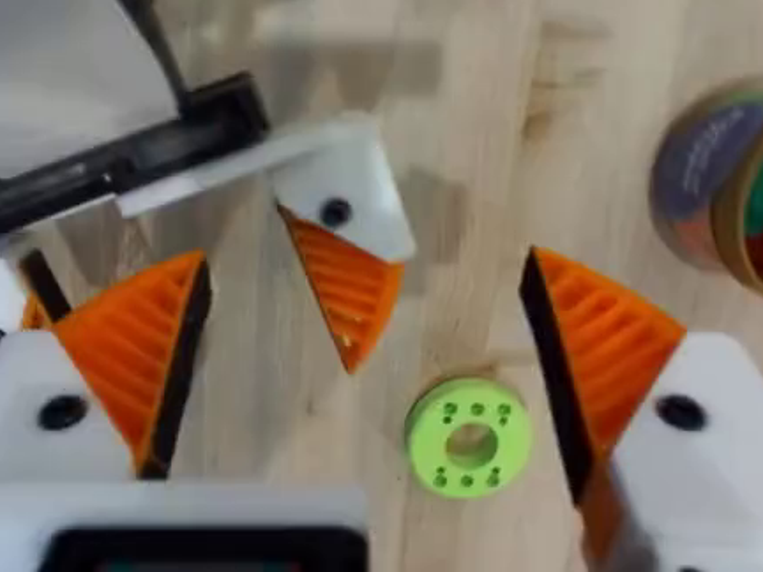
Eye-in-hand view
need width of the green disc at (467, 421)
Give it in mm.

88 millimeters wide.

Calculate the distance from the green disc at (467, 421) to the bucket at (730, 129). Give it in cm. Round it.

Just about 24 centimeters.

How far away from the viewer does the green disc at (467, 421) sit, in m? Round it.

Approximately 0.44 meters.

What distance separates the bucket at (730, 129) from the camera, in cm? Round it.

Roughly 36 centimeters from the viewpoint.

